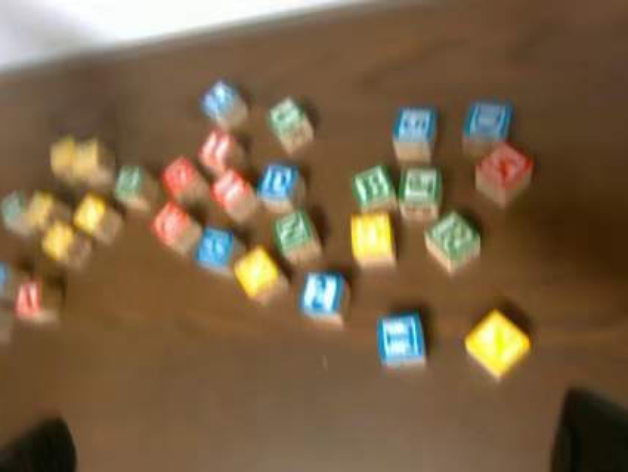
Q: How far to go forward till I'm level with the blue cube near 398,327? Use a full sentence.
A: Looking down the gripper's axis, the fingertips are behind the blue cube near 398,327 by 222 mm.
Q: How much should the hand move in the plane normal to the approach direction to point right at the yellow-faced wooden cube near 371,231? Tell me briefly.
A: Move 54 mm to the right and 61 mm down.
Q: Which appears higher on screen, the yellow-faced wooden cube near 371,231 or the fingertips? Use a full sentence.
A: In the 2D image, the yellow-faced wooden cube near 371,231 appears higher than the fingertips.
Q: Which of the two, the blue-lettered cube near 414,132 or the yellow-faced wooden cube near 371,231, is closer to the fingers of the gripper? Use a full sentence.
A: Measured against the blue-lettered cube near 414,132 and the yellow-faced wooden cube near 371,231, the gripper tips sit closer to the yellow-faced wooden cube.
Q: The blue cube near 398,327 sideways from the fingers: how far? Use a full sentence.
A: The horizontal offset in the image from the tool tip to the blue cube near 398,327 is 69 mm to the right.
